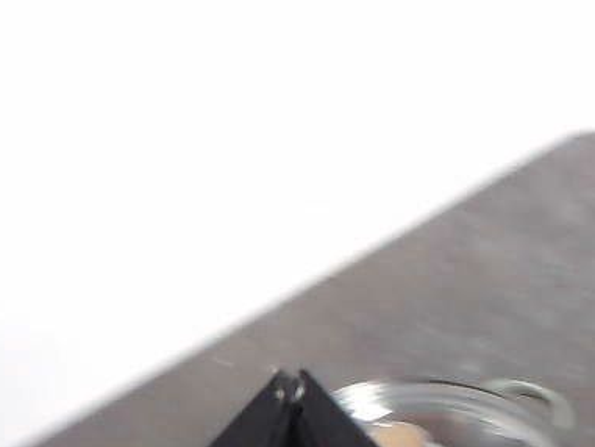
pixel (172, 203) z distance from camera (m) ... 0.81
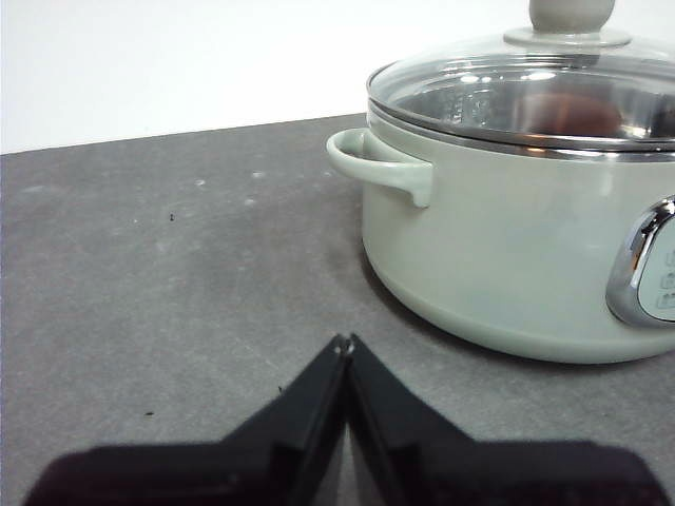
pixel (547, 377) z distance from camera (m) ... 0.28
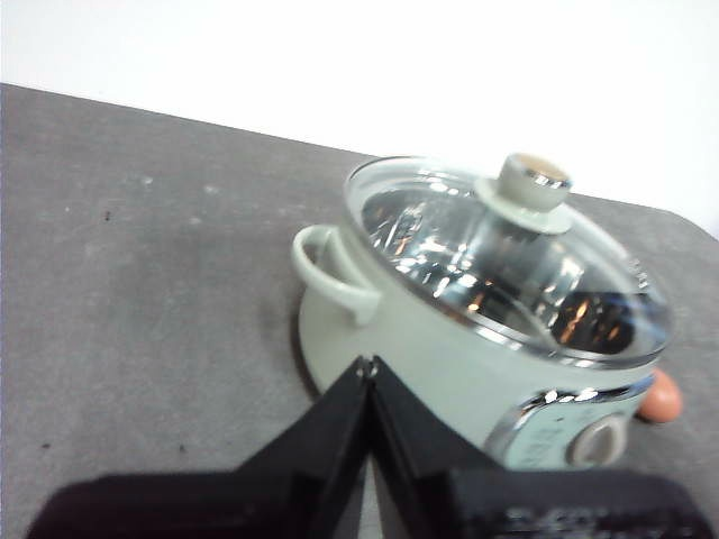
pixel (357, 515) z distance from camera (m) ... 0.11
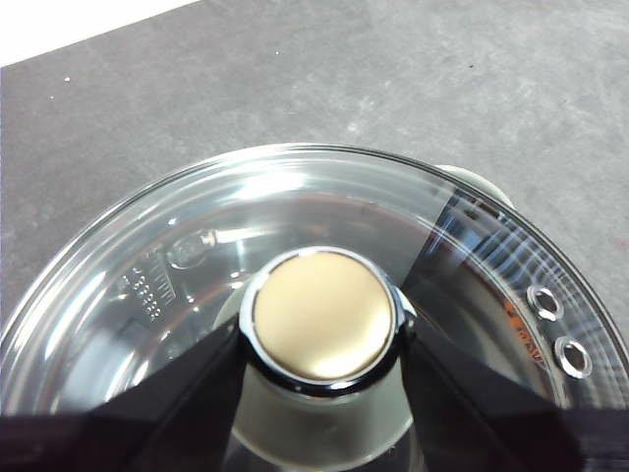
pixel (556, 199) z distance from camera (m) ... 0.41
